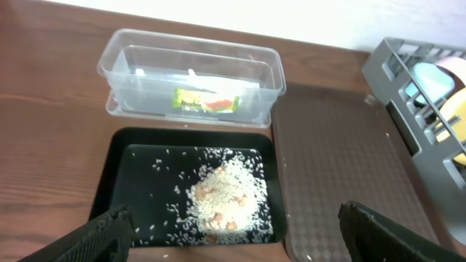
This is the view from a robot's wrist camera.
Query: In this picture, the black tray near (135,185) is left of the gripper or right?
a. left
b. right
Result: a
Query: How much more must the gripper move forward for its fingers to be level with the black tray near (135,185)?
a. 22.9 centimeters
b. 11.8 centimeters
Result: a
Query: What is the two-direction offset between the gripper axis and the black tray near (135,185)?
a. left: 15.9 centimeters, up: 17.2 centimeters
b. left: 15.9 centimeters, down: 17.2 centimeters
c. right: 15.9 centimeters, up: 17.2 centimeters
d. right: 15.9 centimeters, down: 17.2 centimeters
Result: b
